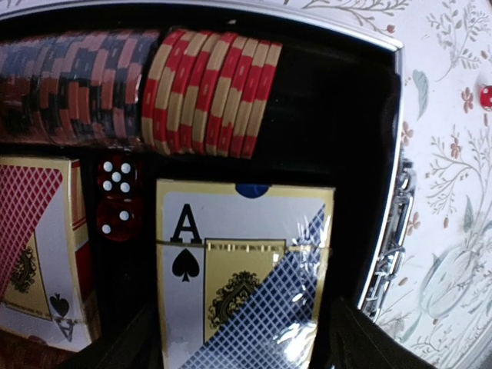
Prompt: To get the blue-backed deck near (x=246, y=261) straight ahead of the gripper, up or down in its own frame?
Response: up

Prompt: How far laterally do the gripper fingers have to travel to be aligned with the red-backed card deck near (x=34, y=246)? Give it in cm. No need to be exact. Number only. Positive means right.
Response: -8

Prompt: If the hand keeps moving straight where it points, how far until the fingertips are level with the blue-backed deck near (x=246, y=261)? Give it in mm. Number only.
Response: 6

